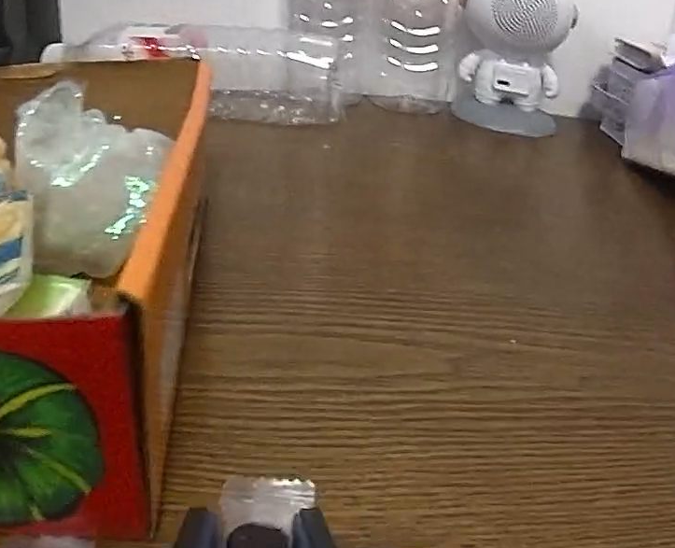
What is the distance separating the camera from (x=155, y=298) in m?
0.148

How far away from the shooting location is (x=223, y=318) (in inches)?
10.11

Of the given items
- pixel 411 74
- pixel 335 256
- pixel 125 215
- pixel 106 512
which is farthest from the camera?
pixel 411 74

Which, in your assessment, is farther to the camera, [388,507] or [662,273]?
[662,273]

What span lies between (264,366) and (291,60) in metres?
0.277

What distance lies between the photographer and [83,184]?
0.231 m

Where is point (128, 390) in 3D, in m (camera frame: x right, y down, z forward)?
(-0.043, 0.024, 0.136)

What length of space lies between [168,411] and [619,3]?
52.1cm

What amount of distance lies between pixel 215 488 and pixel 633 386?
158mm

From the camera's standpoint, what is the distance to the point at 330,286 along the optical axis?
0.936 feet

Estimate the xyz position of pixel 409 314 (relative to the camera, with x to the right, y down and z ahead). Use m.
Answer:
(0.028, 0.015, 0.271)

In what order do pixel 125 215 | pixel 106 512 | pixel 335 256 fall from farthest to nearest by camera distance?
pixel 335 256
pixel 125 215
pixel 106 512

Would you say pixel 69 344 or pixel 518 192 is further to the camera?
pixel 518 192

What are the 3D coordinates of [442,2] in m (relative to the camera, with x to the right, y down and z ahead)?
(0.079, -0.199, 0.478)

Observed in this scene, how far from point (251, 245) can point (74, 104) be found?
10.6 centimetres

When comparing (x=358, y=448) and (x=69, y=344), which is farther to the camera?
(x=358, y=448)

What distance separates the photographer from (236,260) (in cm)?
29.7

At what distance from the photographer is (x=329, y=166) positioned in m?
0.404

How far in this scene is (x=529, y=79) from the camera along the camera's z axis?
0.505 meters

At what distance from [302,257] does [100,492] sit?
169 mm

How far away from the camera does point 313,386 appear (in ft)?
0.744

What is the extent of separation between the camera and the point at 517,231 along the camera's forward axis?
0.350 meters

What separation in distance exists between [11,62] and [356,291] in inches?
11.82
